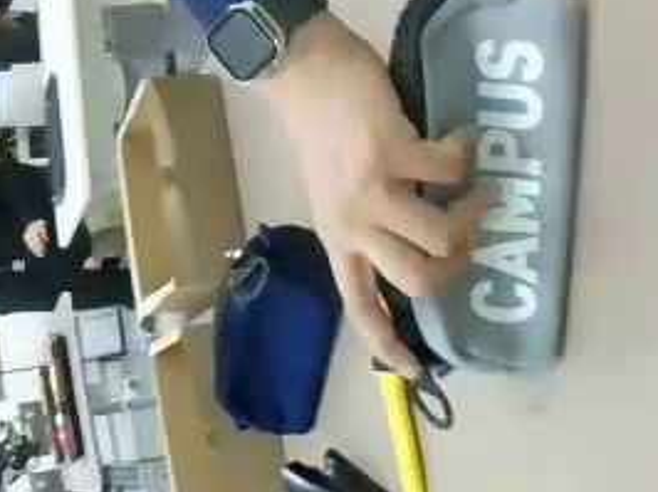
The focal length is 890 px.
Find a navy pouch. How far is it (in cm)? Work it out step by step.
Location: (275, 335)
Edge pixels: (213, 312), (335, 344)
Apparent span = √((335 − 213)² + (344 − 312)²) = 126 px
True span ≈ 10.8 cm
Distance = focal length × true span / apparent span = 890 × 10.8 / 126 = 76.3 cm
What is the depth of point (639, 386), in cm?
43.2
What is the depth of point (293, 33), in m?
0.443
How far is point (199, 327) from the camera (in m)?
0.903
